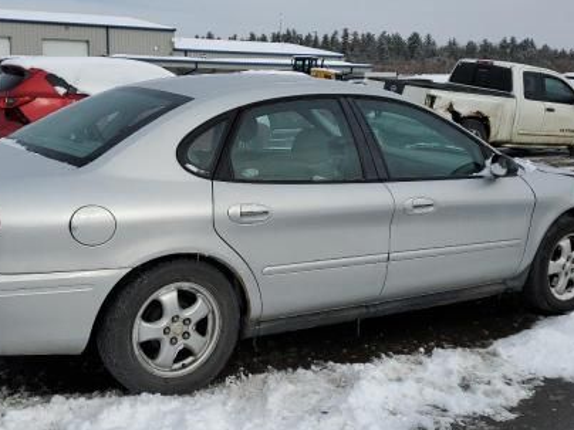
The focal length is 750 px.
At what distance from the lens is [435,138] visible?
4.54 meters

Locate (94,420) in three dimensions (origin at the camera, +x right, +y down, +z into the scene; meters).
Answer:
(-0.85, 0.91, 3.21)

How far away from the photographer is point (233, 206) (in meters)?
3.58

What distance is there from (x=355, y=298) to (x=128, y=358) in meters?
1.33

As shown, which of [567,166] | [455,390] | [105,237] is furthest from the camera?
[567,166]

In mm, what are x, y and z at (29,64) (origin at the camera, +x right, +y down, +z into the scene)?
(-3661, -2142, 10435)

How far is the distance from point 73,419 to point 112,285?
617 millimetres

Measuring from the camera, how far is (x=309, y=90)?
4127 mm

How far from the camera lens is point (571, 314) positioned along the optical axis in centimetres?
507

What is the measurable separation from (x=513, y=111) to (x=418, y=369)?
11537mm

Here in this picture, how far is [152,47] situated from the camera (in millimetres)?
47926

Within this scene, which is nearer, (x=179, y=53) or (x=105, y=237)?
(x=105, y=237)

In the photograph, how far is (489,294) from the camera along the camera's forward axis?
4784mm

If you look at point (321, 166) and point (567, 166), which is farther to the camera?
point (567, 166)

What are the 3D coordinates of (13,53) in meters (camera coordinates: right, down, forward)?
(-15.99, -9.49, 42.92)

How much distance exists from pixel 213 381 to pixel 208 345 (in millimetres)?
279

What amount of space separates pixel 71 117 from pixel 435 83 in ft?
36.5

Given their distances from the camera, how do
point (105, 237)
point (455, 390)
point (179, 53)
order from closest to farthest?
point (105, 237) → point (455, 390) → point (179, 53)

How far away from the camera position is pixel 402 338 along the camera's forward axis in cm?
458

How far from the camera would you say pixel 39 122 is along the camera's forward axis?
14.5 feet

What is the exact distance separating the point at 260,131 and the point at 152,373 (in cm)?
134

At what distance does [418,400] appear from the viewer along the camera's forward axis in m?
3.70
